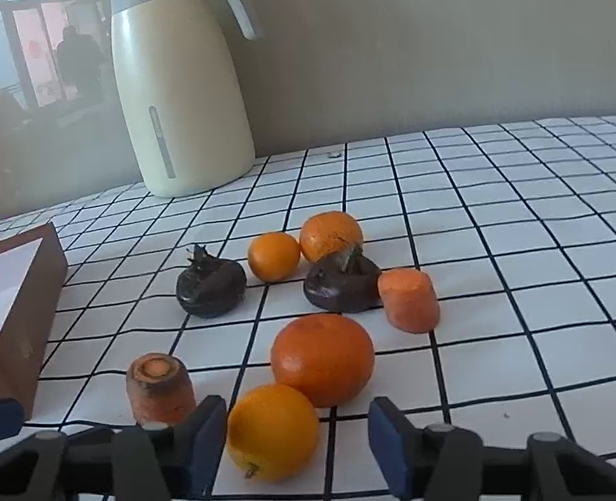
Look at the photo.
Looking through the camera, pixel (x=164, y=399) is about 198 millimetres away.
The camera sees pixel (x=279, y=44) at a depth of 549 millimetres.
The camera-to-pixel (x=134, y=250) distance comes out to 413 millimetres.
